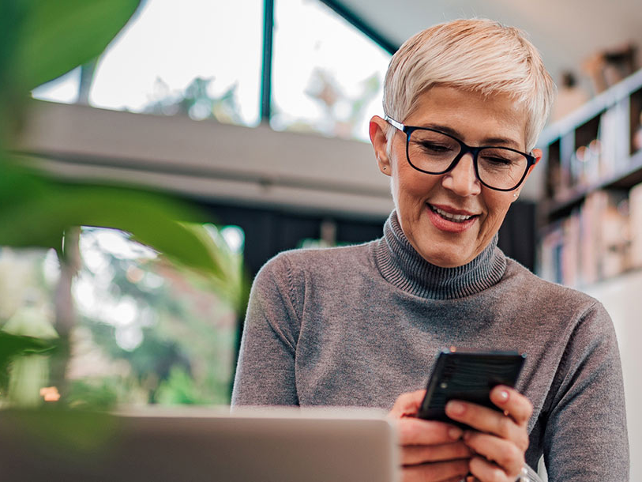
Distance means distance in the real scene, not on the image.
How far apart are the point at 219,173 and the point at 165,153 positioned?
0.24 m

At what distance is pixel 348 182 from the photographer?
444 cm

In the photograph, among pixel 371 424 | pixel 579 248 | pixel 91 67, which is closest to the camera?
pixel 91 67

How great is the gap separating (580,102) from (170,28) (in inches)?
71.6

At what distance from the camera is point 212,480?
1.49 ft

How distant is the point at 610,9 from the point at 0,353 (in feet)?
13.2

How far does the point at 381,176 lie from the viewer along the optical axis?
14.6ft

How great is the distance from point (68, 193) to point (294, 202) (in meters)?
4.16

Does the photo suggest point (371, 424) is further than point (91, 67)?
Yes

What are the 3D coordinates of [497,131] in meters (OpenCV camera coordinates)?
(0.20, -0.13, 1.15)

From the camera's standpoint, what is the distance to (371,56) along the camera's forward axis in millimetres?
4833

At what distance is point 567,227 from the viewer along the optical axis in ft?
13.5

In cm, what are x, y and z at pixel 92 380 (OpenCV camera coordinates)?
(-5, 3, 24)

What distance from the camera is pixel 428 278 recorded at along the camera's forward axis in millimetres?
1269

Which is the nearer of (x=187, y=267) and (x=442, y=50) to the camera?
(x=187, y=267)

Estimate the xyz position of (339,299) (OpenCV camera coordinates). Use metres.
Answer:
(0.02, 0.07, 1.27)

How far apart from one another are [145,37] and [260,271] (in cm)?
329

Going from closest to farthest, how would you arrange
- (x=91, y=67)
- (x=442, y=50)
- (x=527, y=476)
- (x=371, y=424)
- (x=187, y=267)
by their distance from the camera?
(x=187, y=267) → (x=91, y=67) → (x=371, y=424) → (x=527, y=476) → (x=442, y=50)

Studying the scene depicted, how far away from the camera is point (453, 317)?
1.26m

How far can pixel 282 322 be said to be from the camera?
1.24 meters

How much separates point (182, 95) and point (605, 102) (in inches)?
70.2

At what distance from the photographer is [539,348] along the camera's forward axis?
3.88 feet

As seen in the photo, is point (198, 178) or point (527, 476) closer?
point (527, 476)
